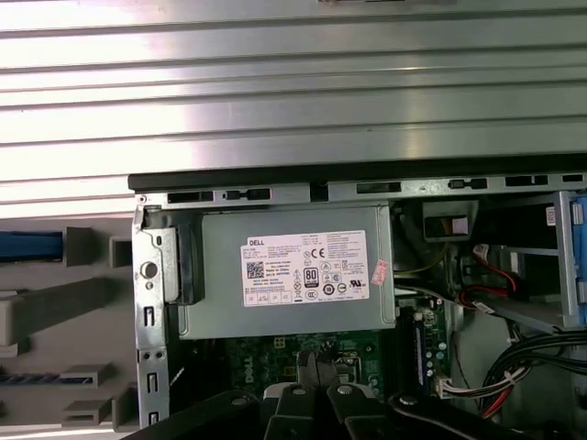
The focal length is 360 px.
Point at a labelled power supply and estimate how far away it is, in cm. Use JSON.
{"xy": [285, 266], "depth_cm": 22.3}
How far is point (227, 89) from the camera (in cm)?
38.5
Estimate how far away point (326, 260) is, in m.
0.223
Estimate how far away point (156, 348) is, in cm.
20.7
